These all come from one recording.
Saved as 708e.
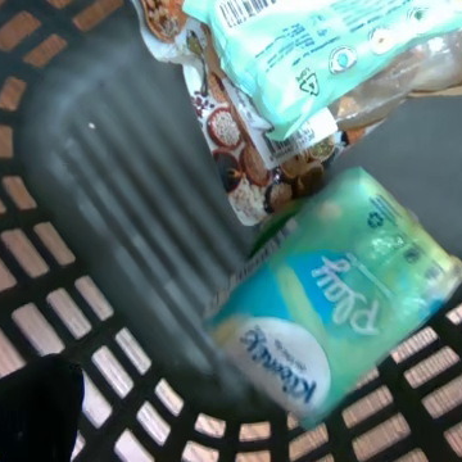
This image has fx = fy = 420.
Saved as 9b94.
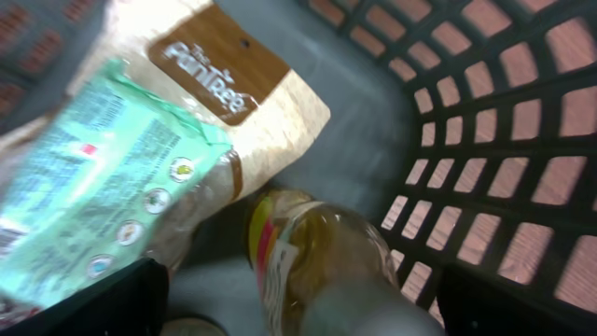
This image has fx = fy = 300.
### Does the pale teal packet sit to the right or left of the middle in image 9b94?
left

